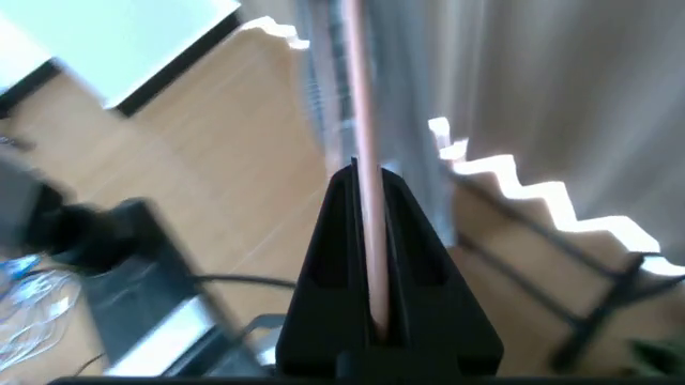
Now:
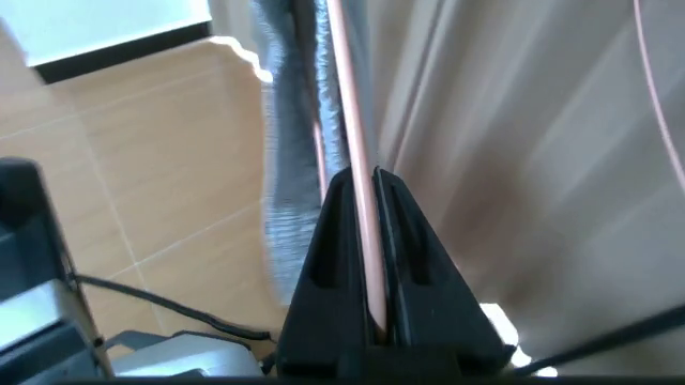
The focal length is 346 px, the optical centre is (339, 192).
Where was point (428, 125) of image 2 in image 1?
[495, 40]
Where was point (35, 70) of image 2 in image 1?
[117, 109]
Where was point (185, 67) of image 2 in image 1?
[232, 62]
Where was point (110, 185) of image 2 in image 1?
[206, 192]
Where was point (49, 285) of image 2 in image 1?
[192, 300]
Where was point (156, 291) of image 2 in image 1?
[272, 274]
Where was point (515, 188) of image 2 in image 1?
[621, 80]
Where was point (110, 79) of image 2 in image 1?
[174, 96]
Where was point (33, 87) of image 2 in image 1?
[118, 125]
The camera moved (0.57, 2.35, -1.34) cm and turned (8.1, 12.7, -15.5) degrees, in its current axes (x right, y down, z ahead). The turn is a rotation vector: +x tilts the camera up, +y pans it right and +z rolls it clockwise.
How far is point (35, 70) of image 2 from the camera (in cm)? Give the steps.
Same point in image 1: (117, 109)
Lens distortion: small
Corrected for the turn = (117, 109) rotated by (-8.1, -12.7, 15.5) degrees = (33, 74)
Shift in y = 74 - 70 = 4 px, too small to triangulate
Depth by eye ≈ 151.2 cm
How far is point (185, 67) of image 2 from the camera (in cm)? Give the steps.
Same point in image 1: (232, 62)
Lens distortion: small
Corrected for the turn = (232, 62) rotated by (-8.1, -12.7, 15.5) degrees = (184, 72)
Shift in y = 72 - 67 = 5 px, too small to triangulate
Depth by eye ≈ 160.5 cm
